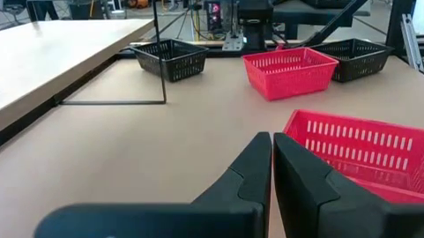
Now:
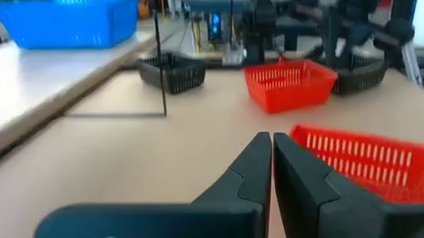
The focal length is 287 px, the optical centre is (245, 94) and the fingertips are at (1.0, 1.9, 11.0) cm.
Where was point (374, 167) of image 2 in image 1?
[374, 152]
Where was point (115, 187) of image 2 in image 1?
[114, 175]
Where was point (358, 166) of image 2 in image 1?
[358, 151]
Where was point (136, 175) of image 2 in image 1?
[136, 164]
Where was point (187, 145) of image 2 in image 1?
[187, 133]
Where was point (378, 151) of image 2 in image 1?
[378, 137]
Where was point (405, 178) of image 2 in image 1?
[406, 163]
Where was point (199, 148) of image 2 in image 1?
[200, 135]
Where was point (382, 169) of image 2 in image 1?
[382, 154]
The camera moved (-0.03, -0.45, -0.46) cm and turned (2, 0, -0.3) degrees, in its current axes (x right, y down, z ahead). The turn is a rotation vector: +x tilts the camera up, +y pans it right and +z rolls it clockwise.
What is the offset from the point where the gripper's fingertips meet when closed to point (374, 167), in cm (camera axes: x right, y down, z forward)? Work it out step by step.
Same point in image 1: (374, 152)
Lens distortion: small
With the camera's turn undone = (374, 152) rotated by (-2, 0, 0.3) degrees = (375, 163)
Disparity in y = 163 - 167 = -4 px, too small to triangulate
Depth ≈ 30.6 cm
Right of the camera = (x - centre x) × depth / focal length = (374 - 245) × 30.6 / 287 = 13.8 cm
Down from the camera = (y - centre y) × depth / focal length = (167 - 94) × 30.6 / 287 = 7.8 cm
From the fingertips = (right, down, depth) - fingertips = (13.8, 7.8, 30.6) - (1.0, 1.9, 11.0) = (12.8, 5.9, 19.6) cm
Between the fingers? no
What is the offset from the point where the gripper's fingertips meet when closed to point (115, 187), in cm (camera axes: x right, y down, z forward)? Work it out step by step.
Same point in image 1: (114, 175)
Lens distortion: small
With the camera's turn undone = (114, 175) rotated by (-2, 0, 0.3) degrees = (112, 185)
Disparity in x = 112 - 115 = -3 px, too small to triangulate
Depth ≈ 30.0 cm
Right of the camera ≈ -13.8 cm
Down from the camera ≈ 9.8 cm
From the fingertips = (right, down, depth) - fingertips = (-13.8, 9.8, 30.0) - (1.0, 1.9, 11.0) = (-14.8, 7.9, 19.0) cm
Between the fingers? no
